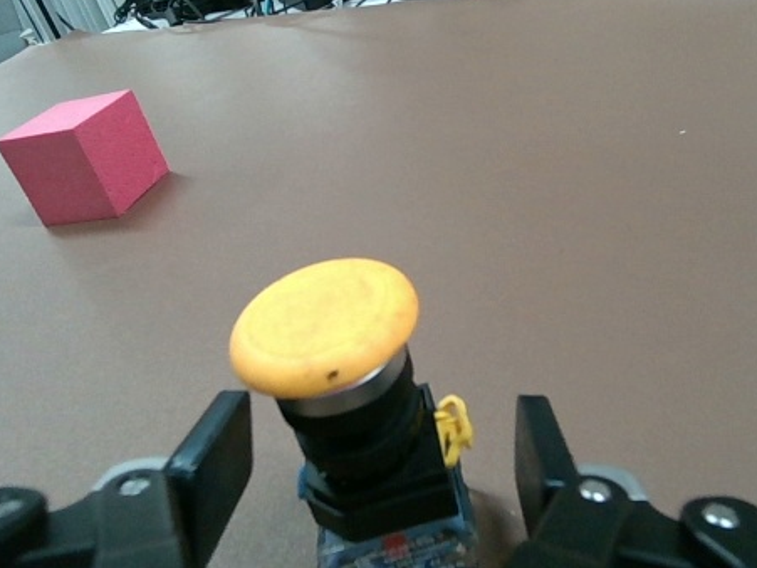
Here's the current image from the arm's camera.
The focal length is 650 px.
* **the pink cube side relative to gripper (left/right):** Left.
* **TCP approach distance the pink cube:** 21.1 cm.
